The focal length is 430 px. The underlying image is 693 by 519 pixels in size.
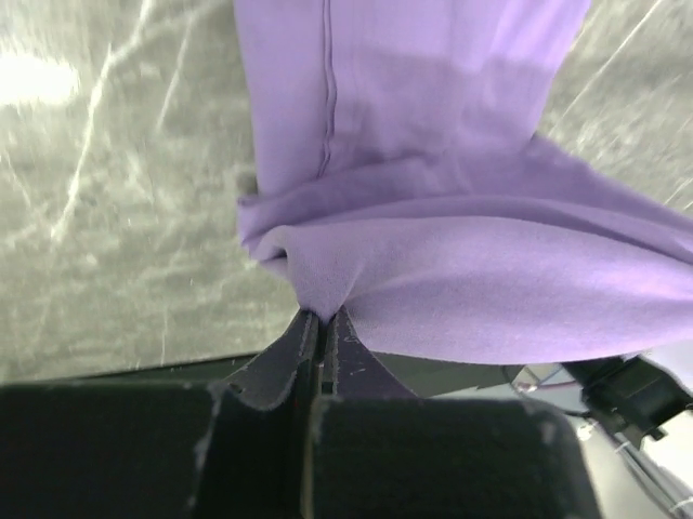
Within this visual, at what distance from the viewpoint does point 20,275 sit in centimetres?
24.2

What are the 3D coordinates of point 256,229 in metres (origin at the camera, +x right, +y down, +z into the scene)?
(-0.055, -0.020, 0.265)

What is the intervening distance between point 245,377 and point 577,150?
365 mm

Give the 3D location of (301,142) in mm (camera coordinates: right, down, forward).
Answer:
(-25, -70, 248)

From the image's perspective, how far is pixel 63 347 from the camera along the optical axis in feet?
0.93

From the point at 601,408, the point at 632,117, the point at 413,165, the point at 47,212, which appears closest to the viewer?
the point at 47,212

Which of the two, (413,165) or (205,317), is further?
(205,317)

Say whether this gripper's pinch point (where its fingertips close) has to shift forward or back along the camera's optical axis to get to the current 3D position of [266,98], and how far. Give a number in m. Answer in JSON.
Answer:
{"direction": "forward", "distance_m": 0.078}

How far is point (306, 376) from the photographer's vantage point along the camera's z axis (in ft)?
0.28

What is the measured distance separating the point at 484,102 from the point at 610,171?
0.19 metres

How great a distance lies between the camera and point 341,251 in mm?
148

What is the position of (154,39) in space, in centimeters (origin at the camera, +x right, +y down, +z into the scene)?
(-9.0, -10.5, 19.8)

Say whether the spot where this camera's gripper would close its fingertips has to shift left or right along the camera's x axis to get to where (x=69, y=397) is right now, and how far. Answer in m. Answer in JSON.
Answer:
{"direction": "left", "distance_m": 0.016}

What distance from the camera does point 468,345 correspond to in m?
0.17

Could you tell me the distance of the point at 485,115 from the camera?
0.942 ft

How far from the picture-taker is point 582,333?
7.05 inches

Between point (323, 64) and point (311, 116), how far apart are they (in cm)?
2.8

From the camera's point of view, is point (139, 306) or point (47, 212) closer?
point (47, 212)

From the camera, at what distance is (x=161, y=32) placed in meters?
0.20

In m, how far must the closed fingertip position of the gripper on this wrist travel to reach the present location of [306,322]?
0.03

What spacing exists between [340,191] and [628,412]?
1.320 ft

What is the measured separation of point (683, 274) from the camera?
17.3 cm

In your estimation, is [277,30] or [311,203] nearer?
[277,30]

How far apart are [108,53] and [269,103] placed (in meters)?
0.08

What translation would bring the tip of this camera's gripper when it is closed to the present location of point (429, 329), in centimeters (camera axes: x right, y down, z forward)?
(3.8, 0.8, 1.1)

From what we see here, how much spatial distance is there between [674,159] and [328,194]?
0.37m

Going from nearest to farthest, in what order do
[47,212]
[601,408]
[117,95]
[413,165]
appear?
[117,95], [47,212], [413,165], [601,408]
